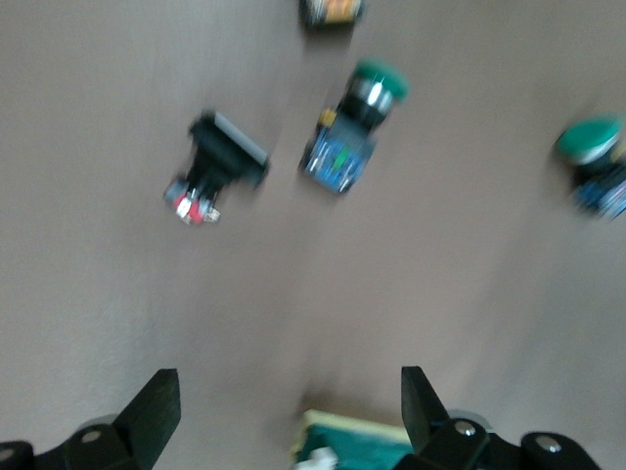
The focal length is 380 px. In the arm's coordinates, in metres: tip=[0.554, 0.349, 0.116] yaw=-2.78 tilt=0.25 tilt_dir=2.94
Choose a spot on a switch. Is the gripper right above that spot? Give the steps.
Switch: at (339, 157)
Where the gripper would land: (264, 282)
Gap right in the picture: about 0.046 m
Gap up in the picture: about 0.087 m
Picture right, in the arm's axes = (cos(yaw), sin(yaw)) = (cos(-2.78), sin(-2.78)) = (-0.935, -0.354)
Picture up, in the arm's axes = (-sin(yaw), cos(yaw)) = (0.354, -0.935)
Move = gap right * picture right + gap up * picture up = 0.046 * (-0.935, -0.354) + 0.087 * (0.354, -0.935) = (-0.012, -0.098) m
Target = tip + move = (0.554, 0.349) + (-0.012, -0.098) = (0.542, 0.251) m
Distance to move = sqrt((-0.012)^2 + (-0.098)^2) = 0.099 m
Lined up (within 0.02 m)? 0.099 >= 0.02, so no
